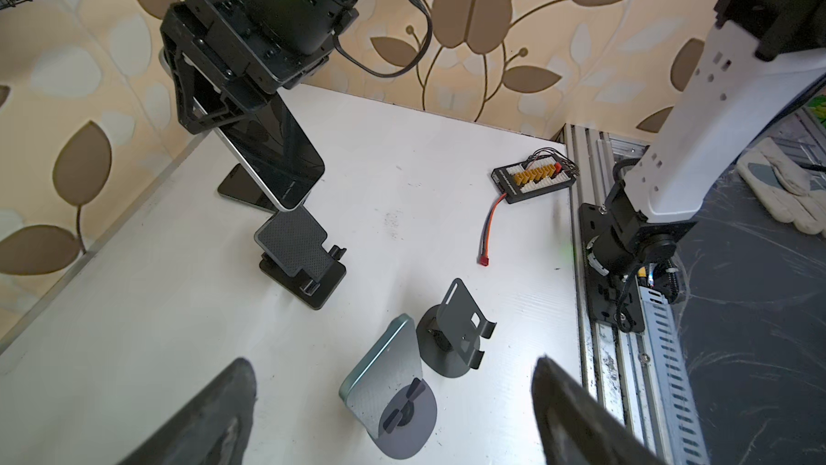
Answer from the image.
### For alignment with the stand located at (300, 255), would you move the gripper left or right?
left

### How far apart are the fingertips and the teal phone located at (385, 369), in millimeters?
158 millimeters

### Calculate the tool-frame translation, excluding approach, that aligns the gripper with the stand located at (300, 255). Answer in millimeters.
left by 115 millimeters / down by 140 millimeters

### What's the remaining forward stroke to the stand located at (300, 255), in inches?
9.6 inches

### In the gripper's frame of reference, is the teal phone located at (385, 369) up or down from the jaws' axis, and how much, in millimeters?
down by 128 millimeters

